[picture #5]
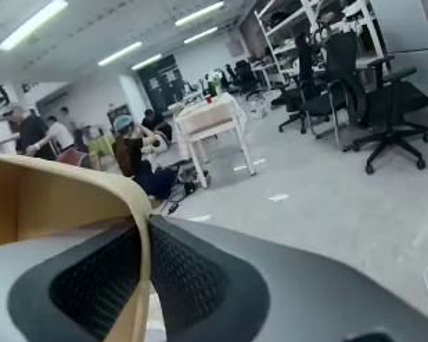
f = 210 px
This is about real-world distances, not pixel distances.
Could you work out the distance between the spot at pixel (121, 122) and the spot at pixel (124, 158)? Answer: approximately 0.37 metres
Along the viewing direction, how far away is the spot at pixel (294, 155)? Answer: approximately 2.16 metres
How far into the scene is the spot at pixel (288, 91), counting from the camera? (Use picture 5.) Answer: approximately 2.48 metres
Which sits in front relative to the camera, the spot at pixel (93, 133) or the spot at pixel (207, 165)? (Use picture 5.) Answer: the spot at pixel (207, 165)
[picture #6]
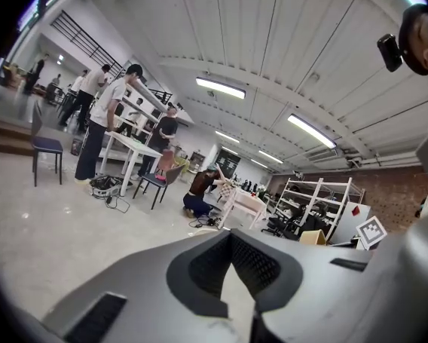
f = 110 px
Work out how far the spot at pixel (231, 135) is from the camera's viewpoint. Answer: approximately 4.73 metres
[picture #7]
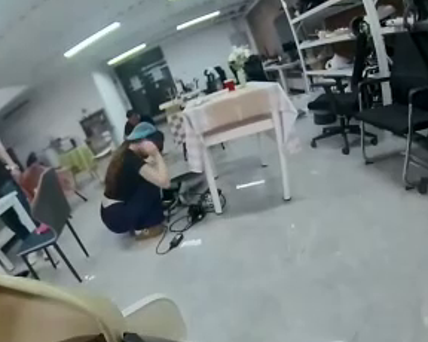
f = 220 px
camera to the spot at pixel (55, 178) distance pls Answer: approximately 1.22 metres
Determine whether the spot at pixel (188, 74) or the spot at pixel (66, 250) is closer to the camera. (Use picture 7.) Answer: the spot at pixel (66, 250)
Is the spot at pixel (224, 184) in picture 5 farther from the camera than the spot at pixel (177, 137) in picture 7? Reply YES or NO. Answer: NO
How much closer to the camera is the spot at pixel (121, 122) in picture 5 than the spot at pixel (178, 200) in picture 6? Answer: 0.33 metres
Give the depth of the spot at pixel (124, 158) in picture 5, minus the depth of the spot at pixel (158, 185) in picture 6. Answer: 0.45 metres
